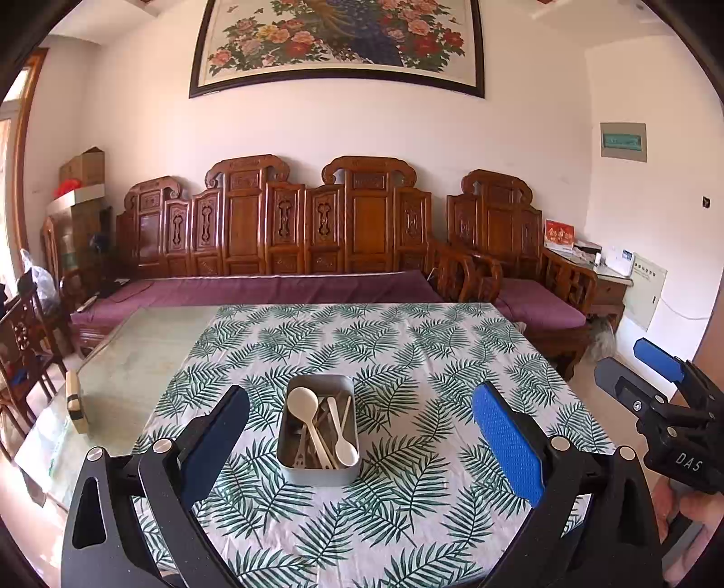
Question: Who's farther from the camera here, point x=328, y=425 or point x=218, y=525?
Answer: point x=328, y=425

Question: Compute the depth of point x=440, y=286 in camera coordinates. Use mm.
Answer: 1294 millimeters

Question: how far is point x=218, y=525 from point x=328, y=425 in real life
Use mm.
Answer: 260 millimeters

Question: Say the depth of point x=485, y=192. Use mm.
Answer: 1447 millimeters

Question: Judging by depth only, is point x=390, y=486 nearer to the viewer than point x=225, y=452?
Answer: nope

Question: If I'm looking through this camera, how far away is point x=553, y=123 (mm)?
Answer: 1269 millimeters

